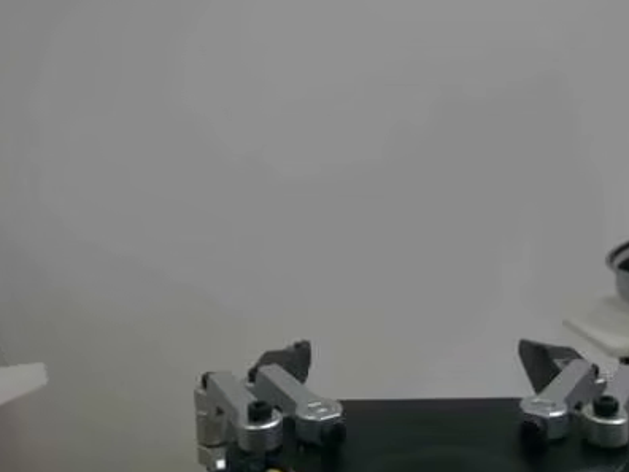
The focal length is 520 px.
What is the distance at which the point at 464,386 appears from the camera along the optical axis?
0.649m

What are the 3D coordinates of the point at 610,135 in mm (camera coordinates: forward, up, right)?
(595, 123, 364)

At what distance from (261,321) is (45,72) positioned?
0.410m

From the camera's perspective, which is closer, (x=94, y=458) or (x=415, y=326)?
(x=415, y=326)

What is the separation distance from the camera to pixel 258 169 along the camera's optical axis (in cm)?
66.5

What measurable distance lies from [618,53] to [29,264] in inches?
30.96

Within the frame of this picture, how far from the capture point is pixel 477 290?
2.091 ft

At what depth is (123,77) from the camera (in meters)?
0.679

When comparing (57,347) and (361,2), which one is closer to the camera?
(361,2)

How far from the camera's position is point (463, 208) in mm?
631

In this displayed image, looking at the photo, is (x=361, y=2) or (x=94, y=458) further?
(x=94, y=458)

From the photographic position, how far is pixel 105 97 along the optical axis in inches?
26.98

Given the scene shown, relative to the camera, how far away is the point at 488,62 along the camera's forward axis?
2.000 feet

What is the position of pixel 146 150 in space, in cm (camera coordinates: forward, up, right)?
(68.4, 10.7, -20.5)

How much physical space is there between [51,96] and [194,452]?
0.486 meters

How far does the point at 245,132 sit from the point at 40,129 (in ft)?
0.850

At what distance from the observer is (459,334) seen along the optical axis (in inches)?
25.41

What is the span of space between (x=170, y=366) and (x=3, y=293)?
234 mm

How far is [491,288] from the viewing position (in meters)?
0.635

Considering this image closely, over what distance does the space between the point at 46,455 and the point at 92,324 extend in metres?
0.188

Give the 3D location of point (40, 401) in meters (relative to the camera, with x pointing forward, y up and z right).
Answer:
(0.737, -0.215, -0.352)
